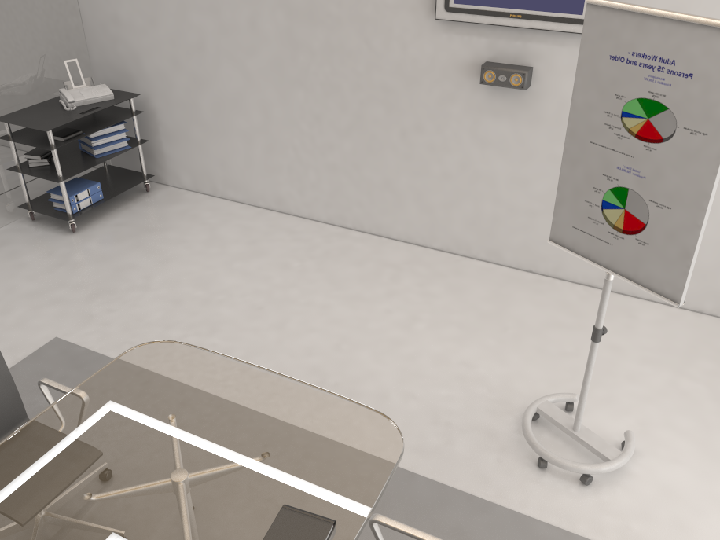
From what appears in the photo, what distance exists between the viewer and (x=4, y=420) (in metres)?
2.96

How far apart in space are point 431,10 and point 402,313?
6.33 feet

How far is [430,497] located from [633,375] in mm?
1522

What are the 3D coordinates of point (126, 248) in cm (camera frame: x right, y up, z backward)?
(-177, 16, -527)

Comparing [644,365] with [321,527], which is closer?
[321,527]

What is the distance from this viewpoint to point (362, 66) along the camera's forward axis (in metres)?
4.83

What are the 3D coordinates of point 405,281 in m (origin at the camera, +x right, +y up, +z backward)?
(0.32, -0.08, -4.87)

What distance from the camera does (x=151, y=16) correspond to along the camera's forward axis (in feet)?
17.9

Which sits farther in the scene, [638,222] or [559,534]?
[559,534]

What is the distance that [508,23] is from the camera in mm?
4190

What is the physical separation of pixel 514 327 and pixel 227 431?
91.7 inches

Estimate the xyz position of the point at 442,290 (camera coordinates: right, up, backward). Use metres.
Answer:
(0.56, -0.14, -4.76)

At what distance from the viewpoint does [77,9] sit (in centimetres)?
574

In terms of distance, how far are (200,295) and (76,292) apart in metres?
0.85

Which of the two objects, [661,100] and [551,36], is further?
[551,36]

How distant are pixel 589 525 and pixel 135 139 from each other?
4682 mm

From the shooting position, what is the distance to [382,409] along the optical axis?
3.75m

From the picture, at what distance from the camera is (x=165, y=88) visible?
18.9ft

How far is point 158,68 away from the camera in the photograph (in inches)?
224

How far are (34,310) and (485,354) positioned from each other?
2924 mm

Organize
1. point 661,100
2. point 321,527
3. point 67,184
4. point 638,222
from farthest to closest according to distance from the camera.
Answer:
1. point 67,184
2. point 638,222
3. point 661,100
4. point 321,527

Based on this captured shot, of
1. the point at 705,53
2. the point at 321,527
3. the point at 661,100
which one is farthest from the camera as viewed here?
the point at 661,100

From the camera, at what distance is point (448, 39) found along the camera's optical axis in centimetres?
446
